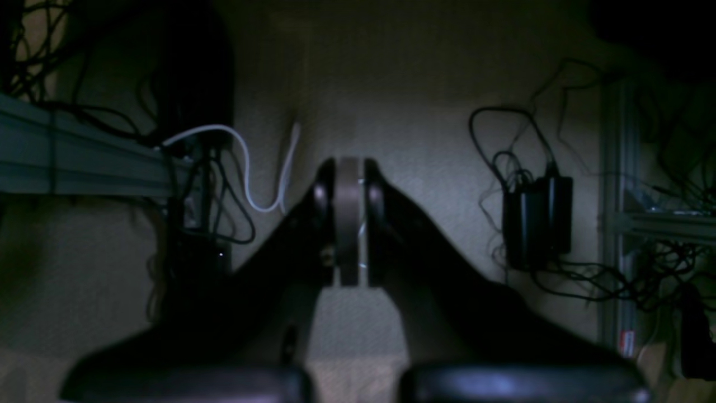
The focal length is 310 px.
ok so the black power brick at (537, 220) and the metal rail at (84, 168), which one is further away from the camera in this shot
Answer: the black power brick
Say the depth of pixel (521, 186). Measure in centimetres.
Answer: approx. 80.1 cm
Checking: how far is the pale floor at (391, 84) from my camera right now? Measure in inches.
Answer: approx. 28.7 in
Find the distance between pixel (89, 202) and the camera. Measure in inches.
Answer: approx. 23.2 in
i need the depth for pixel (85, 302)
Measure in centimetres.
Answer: approx. 58.7 cm
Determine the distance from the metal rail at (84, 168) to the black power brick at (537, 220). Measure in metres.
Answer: approx. 0.832 m
